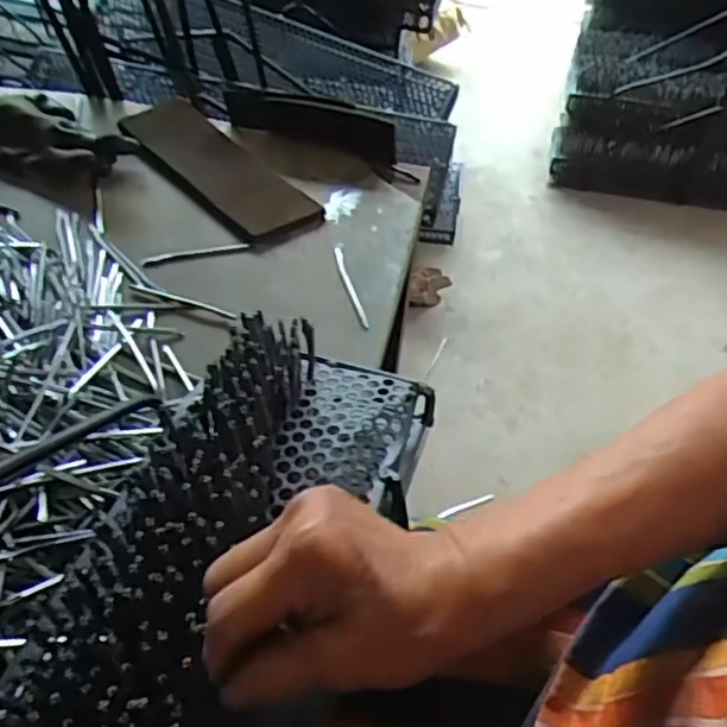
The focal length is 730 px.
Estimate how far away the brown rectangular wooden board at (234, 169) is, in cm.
76.1
